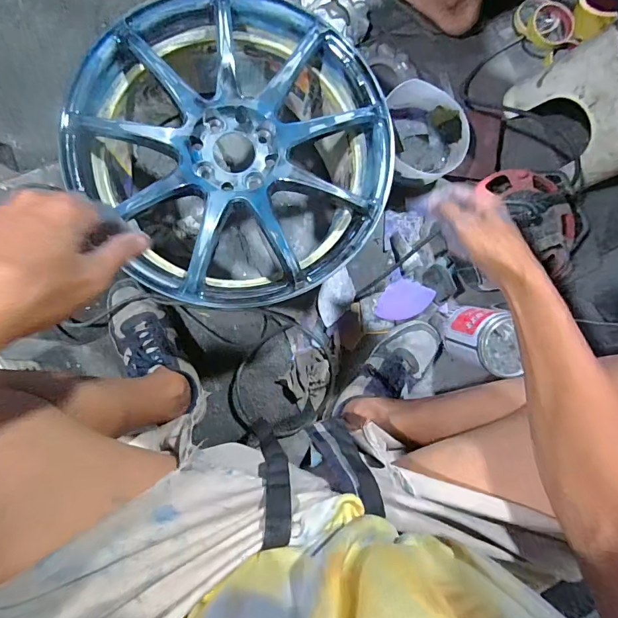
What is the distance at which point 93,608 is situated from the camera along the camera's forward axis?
0.300 metres

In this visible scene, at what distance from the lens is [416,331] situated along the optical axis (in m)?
0.711

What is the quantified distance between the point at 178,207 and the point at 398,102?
451 mm

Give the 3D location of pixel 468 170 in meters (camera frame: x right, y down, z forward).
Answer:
(0.290, -0.260, 0.740)

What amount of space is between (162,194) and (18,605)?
0.416 m

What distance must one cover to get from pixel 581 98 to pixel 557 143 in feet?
0.379

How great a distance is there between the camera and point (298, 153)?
70.6 centimetres

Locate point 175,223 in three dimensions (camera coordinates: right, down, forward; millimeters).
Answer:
(-232, -148, 659)

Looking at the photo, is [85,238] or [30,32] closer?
[85,238]

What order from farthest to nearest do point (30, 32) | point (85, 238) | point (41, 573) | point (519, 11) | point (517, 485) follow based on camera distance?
point (519, 11)
point (30, 32)
point (517, 485)
point (41, 573)
point (85, 238)

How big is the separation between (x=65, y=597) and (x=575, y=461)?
0.405 metres

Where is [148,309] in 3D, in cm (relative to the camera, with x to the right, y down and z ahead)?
(-26.5, 0.0, 63.2)

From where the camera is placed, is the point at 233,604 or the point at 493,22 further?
the point at 493,22

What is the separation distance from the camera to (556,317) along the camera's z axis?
1.243 feet

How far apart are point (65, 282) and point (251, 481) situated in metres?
0.288

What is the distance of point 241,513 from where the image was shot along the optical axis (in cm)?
37.4

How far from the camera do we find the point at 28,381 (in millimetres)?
336

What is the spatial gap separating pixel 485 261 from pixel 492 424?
0.189 metres

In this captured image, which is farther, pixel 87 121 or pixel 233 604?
pixel 87 121

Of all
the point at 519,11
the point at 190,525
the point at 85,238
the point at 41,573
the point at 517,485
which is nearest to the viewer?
the point at 85,238

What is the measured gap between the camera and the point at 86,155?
48.7 cm

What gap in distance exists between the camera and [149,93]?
58.6 centimetres

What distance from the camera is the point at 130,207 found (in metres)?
0.480
